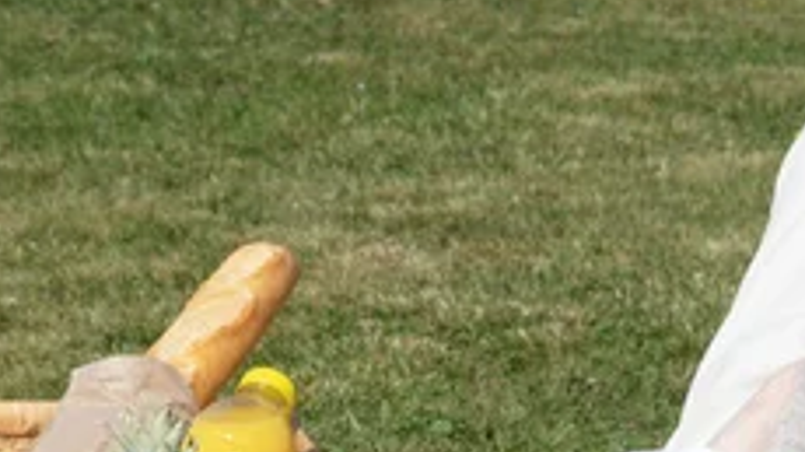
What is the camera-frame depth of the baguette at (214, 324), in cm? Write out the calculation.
Edge pixels: (285, 246), (181, 378)
True span parallel to the image plane ≈ 31.5 cm
Span in pixels = sqrt((285 - 181)^2 + (378 - 246)^2) = 168 px
Focal length ≈ 2520 px
Distance from the camera = focal length * true span / span in pixels = 2520 * 31.5 / 168 = 472.5 cm
